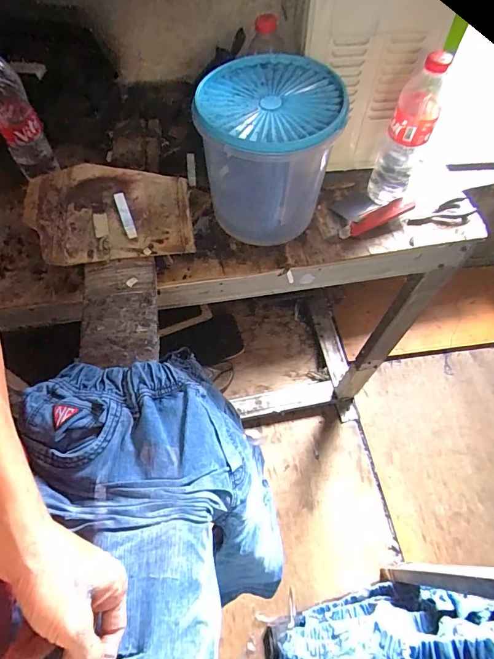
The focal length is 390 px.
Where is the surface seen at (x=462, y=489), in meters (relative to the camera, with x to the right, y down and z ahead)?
(0.709, 0.523, 1.290)

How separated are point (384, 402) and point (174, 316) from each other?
81.2 cm

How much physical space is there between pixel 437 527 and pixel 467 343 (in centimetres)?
68.6

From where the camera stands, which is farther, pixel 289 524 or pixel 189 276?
pixel 289 524

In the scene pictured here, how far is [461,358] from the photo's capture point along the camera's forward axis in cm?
148.5

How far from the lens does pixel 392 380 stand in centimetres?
142.4

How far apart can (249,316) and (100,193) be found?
0.918m

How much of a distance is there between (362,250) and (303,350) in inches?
32.85

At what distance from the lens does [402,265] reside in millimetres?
684

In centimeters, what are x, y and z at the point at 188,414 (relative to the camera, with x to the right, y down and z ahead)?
(-6.5, 9.5, 44.0)

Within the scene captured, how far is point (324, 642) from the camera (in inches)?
38.63

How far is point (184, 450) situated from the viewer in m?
0.420

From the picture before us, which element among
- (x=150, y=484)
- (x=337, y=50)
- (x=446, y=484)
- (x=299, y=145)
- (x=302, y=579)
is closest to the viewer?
(x=150, y=484)

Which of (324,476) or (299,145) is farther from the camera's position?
(324,476)

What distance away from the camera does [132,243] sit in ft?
1.804

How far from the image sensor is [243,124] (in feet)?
1.579

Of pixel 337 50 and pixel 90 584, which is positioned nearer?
pixel 90 584

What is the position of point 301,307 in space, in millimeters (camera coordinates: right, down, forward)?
(204, -84, 1472)

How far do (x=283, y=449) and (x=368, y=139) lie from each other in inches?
37.26

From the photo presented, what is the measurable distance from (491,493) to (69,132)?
5.060 ft

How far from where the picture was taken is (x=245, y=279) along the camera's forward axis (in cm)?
62.0

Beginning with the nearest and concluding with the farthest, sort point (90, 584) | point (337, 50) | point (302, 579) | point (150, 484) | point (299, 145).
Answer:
1. point (90, 584)
2. point (150, 484)
3. point (299, 145)
4. point (337, 50)
5. point (302, 579)

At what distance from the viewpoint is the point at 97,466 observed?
1.310 feet
